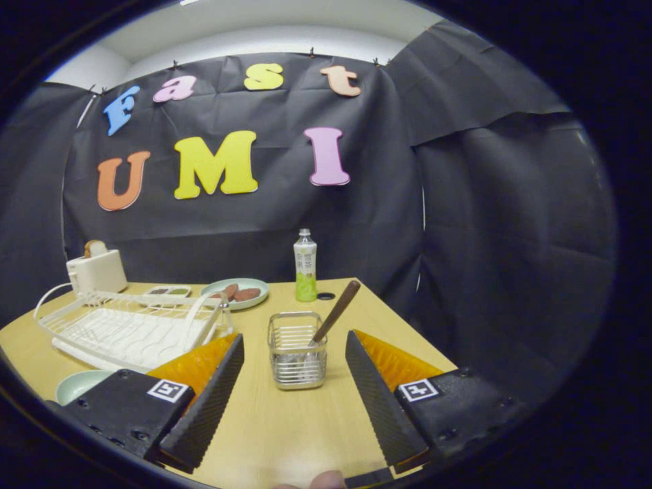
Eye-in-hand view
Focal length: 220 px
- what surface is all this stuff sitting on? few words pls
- A light wood-look tabletop
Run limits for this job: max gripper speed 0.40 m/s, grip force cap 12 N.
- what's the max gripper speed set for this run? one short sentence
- The max gripper speed is 0.40 m/s.
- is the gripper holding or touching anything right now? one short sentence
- No, the jaws are open and nothing is between their tips.
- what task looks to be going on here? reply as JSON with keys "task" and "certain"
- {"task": "tabletop manipulation with kitchen items, exact goal not clear", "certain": false}
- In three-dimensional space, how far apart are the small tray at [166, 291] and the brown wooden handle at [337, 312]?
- ~63.0 centimeters
